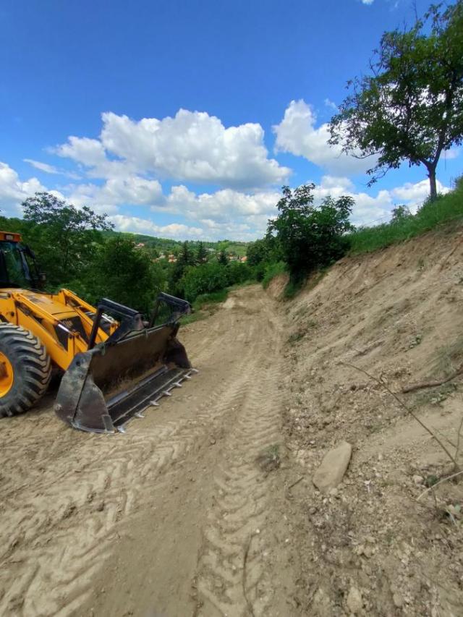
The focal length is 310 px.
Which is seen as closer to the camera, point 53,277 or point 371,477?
point 371,477

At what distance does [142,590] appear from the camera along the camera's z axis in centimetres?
206

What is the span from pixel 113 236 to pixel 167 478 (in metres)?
21.8

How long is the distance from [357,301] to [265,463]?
578 centimetres

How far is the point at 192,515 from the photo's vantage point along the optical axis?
105 inches

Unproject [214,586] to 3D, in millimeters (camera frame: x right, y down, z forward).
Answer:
(-113, 1850, 2068)

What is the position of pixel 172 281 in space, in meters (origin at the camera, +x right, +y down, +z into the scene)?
(-8.60, -4.01, 45.41)

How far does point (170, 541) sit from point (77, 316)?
14.0 ft

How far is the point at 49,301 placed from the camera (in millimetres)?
5582

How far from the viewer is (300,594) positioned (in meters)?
1.94

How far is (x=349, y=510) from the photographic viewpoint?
7.84 ft

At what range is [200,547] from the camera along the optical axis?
234 centimetres

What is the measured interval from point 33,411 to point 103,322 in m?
1.84

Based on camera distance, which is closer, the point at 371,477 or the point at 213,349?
the point at 371,477

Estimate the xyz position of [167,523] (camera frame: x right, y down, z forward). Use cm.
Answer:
(-53, 178, 257)

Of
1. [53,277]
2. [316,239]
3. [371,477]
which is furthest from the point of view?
[53,277]

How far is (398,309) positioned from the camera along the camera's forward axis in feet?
18.3

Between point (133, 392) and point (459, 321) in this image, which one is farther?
point (133, 392)

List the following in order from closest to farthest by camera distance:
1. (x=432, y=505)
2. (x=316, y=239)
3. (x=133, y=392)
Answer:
1. (x=432, y=505)
2. (x=133, y=392)
3. (x=316, y=239)

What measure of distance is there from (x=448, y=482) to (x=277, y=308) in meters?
13.5

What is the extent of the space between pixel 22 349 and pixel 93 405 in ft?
4.65

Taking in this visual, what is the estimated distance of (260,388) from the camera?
582cm

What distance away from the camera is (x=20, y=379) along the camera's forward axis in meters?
4.45
